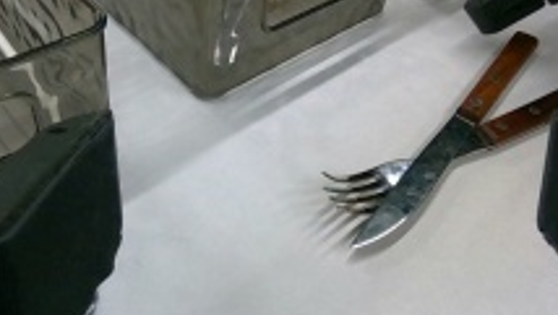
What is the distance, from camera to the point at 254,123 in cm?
28.8

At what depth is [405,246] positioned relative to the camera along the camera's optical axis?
25.1cm

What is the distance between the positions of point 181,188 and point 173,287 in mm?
48

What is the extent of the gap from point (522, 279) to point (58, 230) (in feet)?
0.726

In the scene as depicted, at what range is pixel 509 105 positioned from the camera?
319 mm

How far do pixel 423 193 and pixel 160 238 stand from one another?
12.0 cm

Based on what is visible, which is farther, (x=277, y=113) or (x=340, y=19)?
(x=340, y=19)

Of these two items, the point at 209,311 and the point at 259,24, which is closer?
the point at 209,311

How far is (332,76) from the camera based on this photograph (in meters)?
0.318

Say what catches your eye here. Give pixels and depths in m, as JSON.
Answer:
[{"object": "knife", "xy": [444, 144], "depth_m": 0.284}, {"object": "fork", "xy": [366, 180], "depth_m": 0.270}]

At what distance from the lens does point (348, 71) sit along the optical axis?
1.056 feet

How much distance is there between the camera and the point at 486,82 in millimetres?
315

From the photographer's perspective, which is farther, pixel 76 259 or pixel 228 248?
pixel 228 248

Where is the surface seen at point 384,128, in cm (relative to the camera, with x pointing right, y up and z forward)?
(5.5, 1.5, 29.6)

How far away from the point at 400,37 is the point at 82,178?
29.6 cm

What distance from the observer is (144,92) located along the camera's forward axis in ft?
0.962

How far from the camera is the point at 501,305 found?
0.779ft

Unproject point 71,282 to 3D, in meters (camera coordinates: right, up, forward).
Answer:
(-0.029, -0.017, 0.081)
